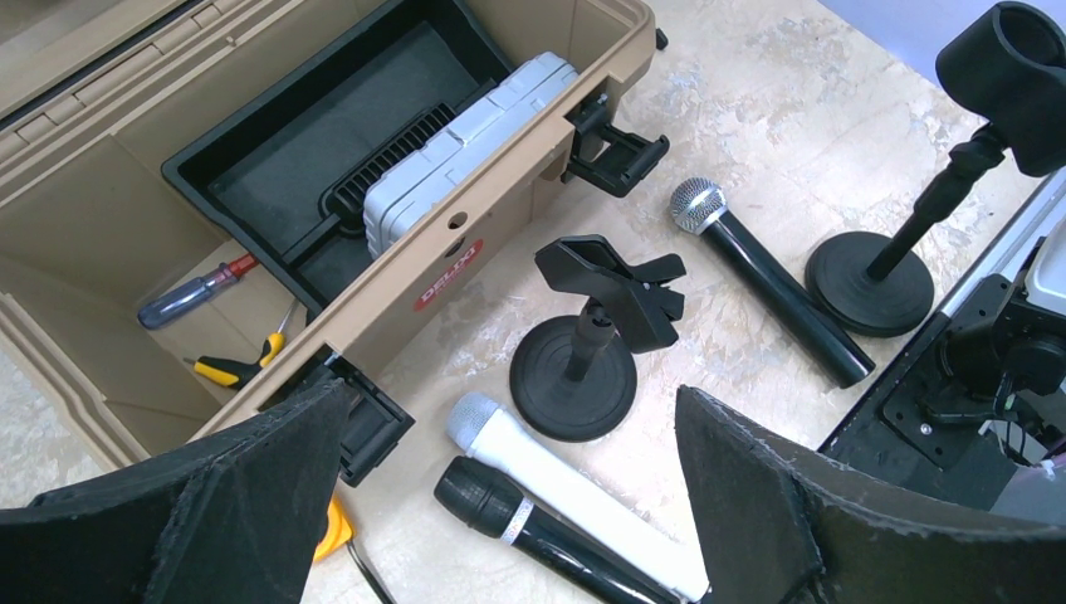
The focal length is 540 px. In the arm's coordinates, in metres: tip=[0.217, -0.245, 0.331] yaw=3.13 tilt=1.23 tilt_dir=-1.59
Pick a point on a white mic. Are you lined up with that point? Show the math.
White mic: at (487, 433)
Going straight down, the gripper lands at: (521, 481)
Error right in the image ~ -0.026 m
Error up in the image ~ 0.034 m
Image right, in the arm's axes = (cos(yaw), sin(yaw)) = (cos(3.13), sin(3.13)) = (-1.000, 0.012)
Image up, in the arm's axes = (-sin(yaw), cos(yaw)) = (-0.012, -1.000)
Move = error right * image right + error up * image up = -0.026 * (-1.000, 0.012) + 0.034 * (-0.012, -1.000) = (0.026, -0.034) m
Target = tip + move = (0.217, -0.245) + (0.026, -0.034) = (0.243, -0.279) m
Distance to move = sqrt(0.026**2 + (-0.034)**2) = 0.043 m
Lined up (within 0.02 m)? 0.043 >= 0.02, so no
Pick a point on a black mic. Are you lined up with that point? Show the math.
Black mic: at (700, 214)
Going straight down, the gripper lands at: (521, 481)
Error right in the image ~ 0.160 m
Error up in the image ~ 0.231 m
Image right, in the arm's axes = (cos(yaw), sin(yaw)) = (cos(3.13), sin(3.13)) = (-1.000, 0.012)
Image up, in the arm's axes = (-sin(yaw), cos(yaw)) = (-0.012, -1.000)
Move = error right * image right + error up * image up = 0.160 * (-1.000, 0.012) + 0.231 * (-0.012, -1.000) = (-0.163, -0.229) m
Target = tip + move = (0.217, -0.245) + (-0.163, -0.229) = (0.054, -0.474) m
Distance to move = sqrt((-0.163)**2 + (-0.229)**2) = 0.281 m
Lined up (within 0.02 m)? 0.281 >= 0.02, so no
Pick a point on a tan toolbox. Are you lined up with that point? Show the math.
Tan toolbox: at (135, 84)
Going straight down, the gripper lands at: (521, 481)
Error right in the image ~ -0.257 m
Error up in the image ~ 0.236 m
Image right, in the arm's axes = (cos(yaw), sin(yaw)) = (cos(3.13), sin(3.13)) = (-1.000, 0.012)
Image up, in the arm's axes = (-sin(yaw), cos(yaw)) = (-0.012, -1.000)
Move = error right * image right + error up * image up = -0.257 * (-1.000, 0.012) + 0.236 * (-0.012, -1.000) = (0.254, -0.239) m
Target = tip + move = (0.217, -0.245) + (0.254, -0.239) = (0.471, -0.484) m
Distance to move = sqrt(0.254**2 + (-0.239)**2) = 0.349 m
Lined up (within 0.02 m)? 0.349 >= 0.02, so no
